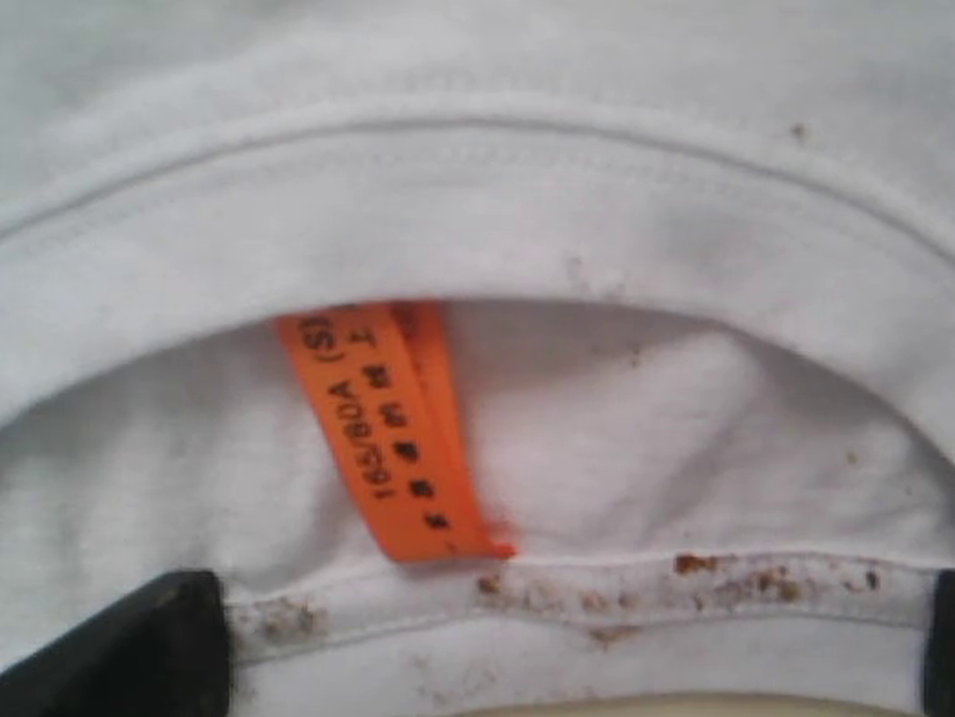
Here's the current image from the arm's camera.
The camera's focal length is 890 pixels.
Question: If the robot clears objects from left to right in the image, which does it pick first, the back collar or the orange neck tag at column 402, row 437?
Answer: the orange neck tag

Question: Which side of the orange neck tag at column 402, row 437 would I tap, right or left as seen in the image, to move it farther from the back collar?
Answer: right

